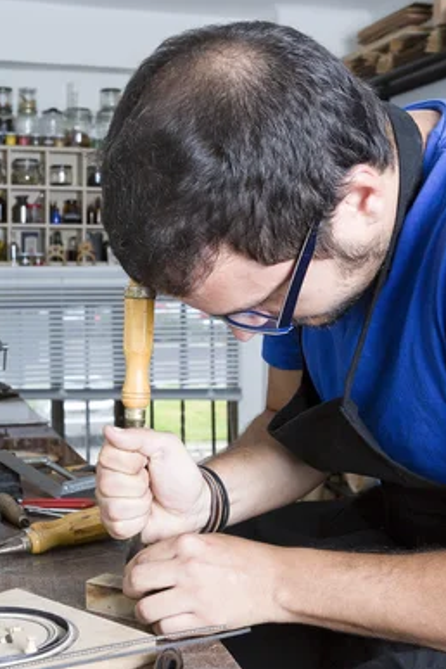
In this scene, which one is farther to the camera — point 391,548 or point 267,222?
point 391,548

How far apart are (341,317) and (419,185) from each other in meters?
0.20

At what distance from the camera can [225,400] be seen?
7.30m

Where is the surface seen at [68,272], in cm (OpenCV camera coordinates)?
(-106, -43, 678)

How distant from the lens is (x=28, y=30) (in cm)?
659

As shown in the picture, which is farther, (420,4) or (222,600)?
(420,4)

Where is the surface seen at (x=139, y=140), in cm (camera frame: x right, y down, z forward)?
(-9, -20, 103)

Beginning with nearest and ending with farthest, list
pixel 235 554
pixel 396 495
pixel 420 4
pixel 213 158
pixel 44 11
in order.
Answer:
1. pixel 213 158
2. pixel 235 554
3. pixel 396 495
4. pixel 420 4
5. pixel 44 11

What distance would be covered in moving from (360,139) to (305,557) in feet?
1.67

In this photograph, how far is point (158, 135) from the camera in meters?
1.02

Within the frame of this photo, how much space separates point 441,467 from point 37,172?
599 cm

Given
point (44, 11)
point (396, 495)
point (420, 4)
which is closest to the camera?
point (396, 495)

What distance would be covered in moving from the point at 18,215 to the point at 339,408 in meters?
5.85

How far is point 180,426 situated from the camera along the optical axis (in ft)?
25.6

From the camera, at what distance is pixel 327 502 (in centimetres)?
186

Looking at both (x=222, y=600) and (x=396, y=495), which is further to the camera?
(x=396, y=495)

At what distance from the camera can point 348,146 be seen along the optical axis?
3.64 ft

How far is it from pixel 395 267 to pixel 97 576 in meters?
0.57

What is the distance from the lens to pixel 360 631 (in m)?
1.21

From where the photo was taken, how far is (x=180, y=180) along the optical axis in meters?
1.02

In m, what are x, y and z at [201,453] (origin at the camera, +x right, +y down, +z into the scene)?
(-0.17, 0.93, 7.67)

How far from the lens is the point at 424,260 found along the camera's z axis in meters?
1.27

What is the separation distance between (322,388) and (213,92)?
2.30 feet
